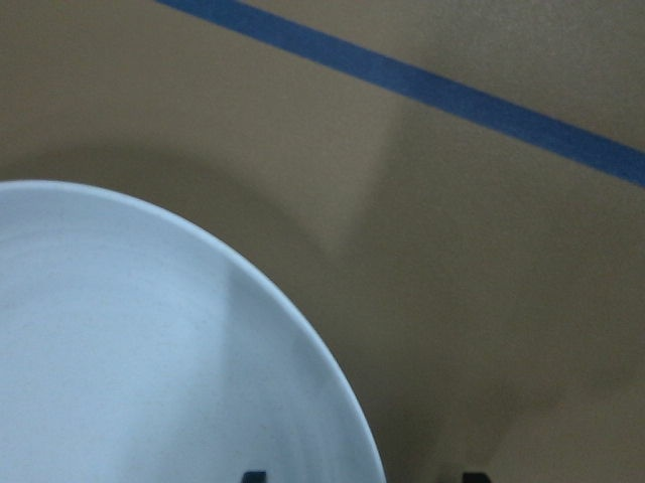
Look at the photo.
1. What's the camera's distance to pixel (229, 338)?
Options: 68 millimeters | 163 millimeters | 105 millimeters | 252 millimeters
163 millimeters
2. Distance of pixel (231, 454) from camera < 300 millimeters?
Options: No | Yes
Yes
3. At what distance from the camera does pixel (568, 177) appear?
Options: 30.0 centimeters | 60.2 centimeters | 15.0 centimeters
15.0 centimeters
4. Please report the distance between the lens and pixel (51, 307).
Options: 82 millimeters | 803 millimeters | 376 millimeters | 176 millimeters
176 millimeters
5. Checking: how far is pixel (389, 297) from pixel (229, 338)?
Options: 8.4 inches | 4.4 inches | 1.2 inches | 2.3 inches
2.3 inches
